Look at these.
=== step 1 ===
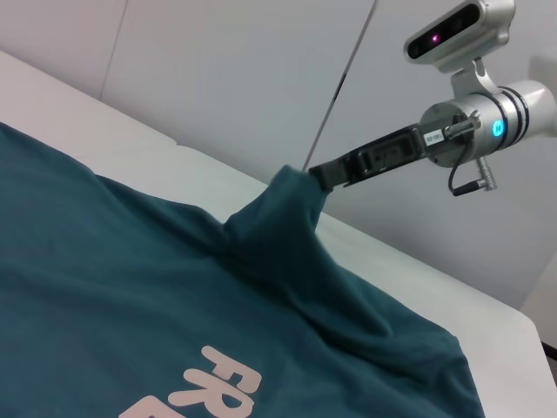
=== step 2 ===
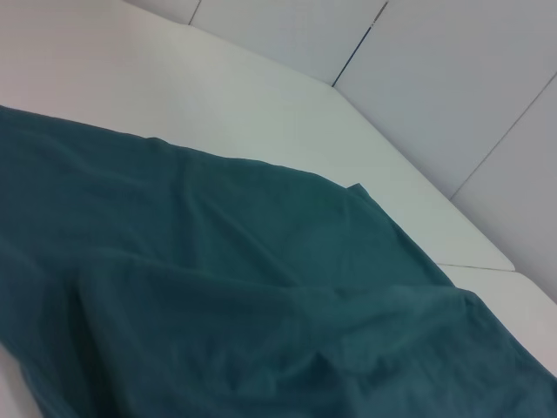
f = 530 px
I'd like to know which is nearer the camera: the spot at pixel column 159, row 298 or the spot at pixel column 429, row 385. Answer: spot at pixel column 159, row 298
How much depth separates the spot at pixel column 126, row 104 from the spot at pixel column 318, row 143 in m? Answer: 0.259
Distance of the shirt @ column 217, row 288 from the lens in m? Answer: 0.391
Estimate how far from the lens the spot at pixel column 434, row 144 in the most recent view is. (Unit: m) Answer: 1.032
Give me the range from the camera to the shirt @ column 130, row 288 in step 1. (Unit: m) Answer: 0.413
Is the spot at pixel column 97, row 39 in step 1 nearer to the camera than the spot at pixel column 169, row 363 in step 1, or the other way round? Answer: spot at pixel column 169, row 363 in step 1
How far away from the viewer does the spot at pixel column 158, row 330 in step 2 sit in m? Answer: 0.328
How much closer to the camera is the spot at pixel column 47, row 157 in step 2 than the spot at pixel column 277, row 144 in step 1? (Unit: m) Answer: 0.450
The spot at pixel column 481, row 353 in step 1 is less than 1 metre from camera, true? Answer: yes
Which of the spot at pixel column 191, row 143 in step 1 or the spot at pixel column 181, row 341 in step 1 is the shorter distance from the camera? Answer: spot at pixel column 181, row 341 in step 1
